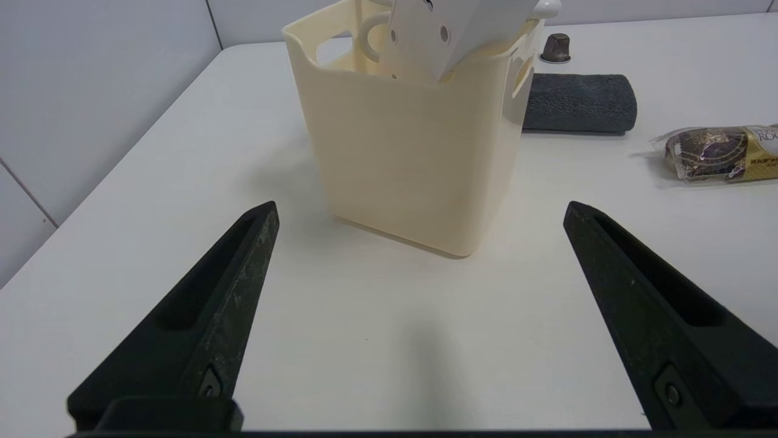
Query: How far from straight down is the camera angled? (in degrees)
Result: ~48 deg
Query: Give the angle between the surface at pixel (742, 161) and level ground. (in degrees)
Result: ~70 deg
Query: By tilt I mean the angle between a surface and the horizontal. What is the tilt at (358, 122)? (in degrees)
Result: ~85 deg
